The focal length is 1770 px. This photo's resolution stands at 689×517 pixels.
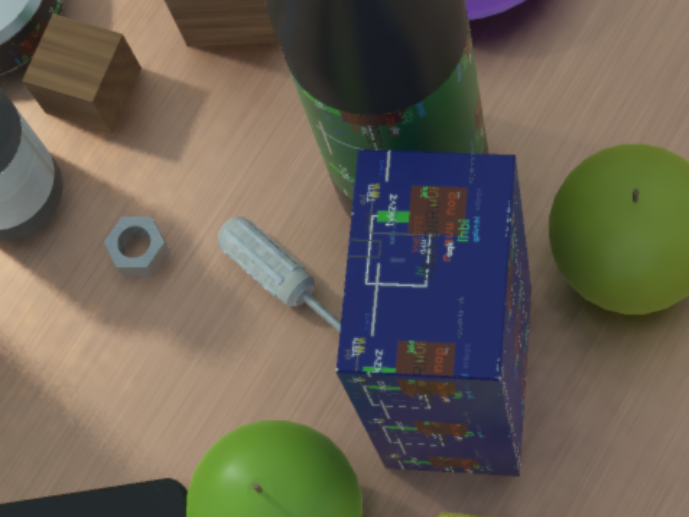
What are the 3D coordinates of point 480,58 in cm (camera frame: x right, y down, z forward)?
(6.7, -9.8, 86.9)

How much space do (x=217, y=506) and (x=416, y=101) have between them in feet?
0.623

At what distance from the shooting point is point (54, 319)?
853 millimetres

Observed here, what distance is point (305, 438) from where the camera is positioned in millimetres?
755

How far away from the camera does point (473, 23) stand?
876 millimetres

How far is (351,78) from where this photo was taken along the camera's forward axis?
0.671 m

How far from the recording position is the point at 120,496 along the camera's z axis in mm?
810

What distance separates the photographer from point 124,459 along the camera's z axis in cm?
82.4

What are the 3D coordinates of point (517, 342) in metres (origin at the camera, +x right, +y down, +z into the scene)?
(0.073, 0.035, 0.740)

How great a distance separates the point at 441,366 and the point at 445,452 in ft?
0.399

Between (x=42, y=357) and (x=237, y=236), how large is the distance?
0.111 m

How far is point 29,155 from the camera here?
0.826 metres

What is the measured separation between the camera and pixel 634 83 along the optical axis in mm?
853
